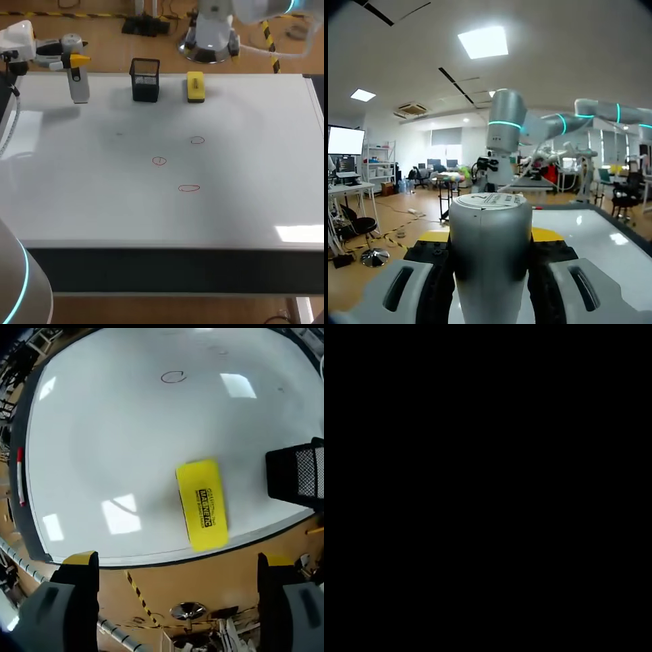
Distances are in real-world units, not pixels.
how far between the spot at x=169, y=591 and the spot at x=201, y=517
Measured point to point, the spot at x=169, y=591 and the spot at x=201, y=517 are 6.4 in apart.
When you look at this photo, can you tell me which of the two, the yellow eraser at x=202, y=503 or the spot at x=100, y=522, is positioned farther away from the camera that took it?
Looking at the yellow eraser at x=202, y=503 and the spot at x=100, y=522, the one further back is the spot at x=100, y=522.
the spot at x=113, y=529 vs the spot at x=201, y=517, which is further away
Ranking the spot at x=113, y=529 and the spot at x=201, y=517 by depth, the farther comes out as the spot at x=113, y=529.
Could you tell me how far apart the spot at x=100, y=522 and the yellow eraser at x=202, y=503 really are?
The estimated distance from the yellow eraser at x=202, y=503 to the spot at x=100, y=522 is 5.9 in.
